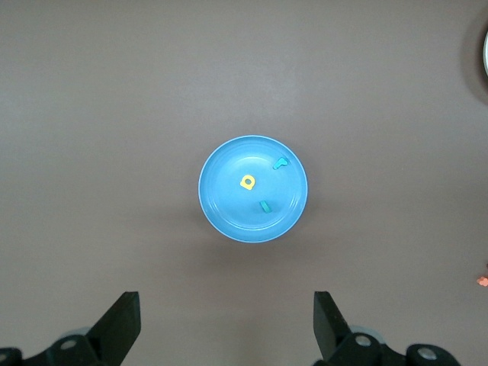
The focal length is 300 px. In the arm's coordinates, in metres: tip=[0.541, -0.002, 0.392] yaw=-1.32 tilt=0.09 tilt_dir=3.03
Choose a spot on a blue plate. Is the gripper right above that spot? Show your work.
Blue plate: pixel (221, 207)
Where the gripper would land: (247, 183)
Offset right in the image: about -0.049 m
Offset up in the image: about -0.044 m
Image right, in the arm's axes = (cos(yaw), sin(yaw)) = (cos(-1.32), sin(-1.32)) = (0.248, -0.969)
Image up, in the arm's axes = (-sin(yaw), cos(yaw)) = (0.969, 0.248)
Move = offset right * image right + offset up * image up = -0.049 * (0.248, -0.969) + (-0.044) * (0.969, 0.248) = (-0.055, 0.037) m
Goal = tip + move = (0.541, -0.002) + (-0.055, 0.037) = (0.486, 0.035) m
Distance to move = sqrt((-0.055)^2 + 0.037^2) = 0.066 m
Lined up (within 0.02 m)? 0.066 >= 0.02, so no
